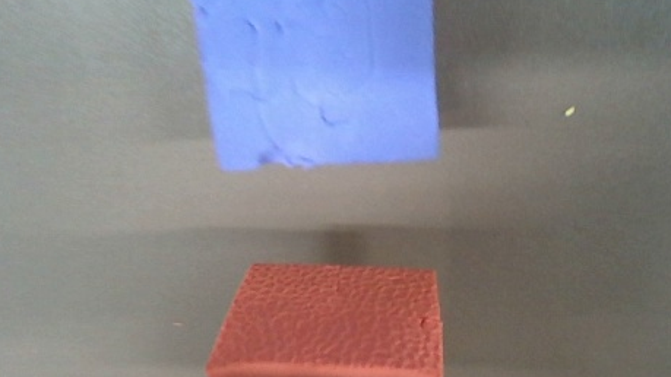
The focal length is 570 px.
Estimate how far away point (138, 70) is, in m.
0.208
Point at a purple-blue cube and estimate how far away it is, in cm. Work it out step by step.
Location: (313, 21)
Edge pixels: (201, 54), (433, 39)
Apparent size = √((433 - 201)² + (54 - 39)²) = 232 px
Physical size ≈ 6.0 cm
Distance = focal length · physical size / apparent size = 570 · 6.0 / 232 = 14.7 cm
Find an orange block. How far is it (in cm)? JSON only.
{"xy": [323, 367], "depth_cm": 13.9}
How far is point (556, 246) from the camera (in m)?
0.226
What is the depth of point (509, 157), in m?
0.213
